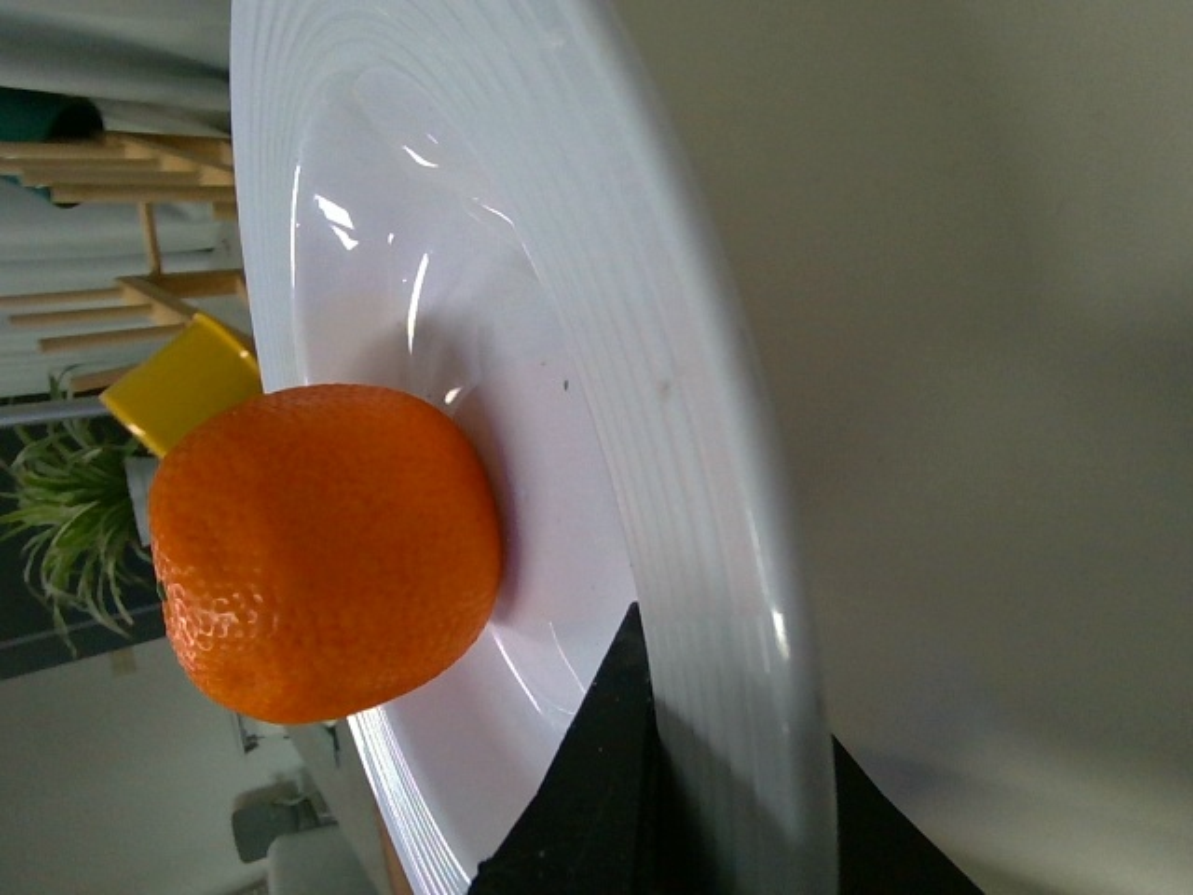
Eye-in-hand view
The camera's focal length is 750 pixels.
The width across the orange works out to 6 centimeters.
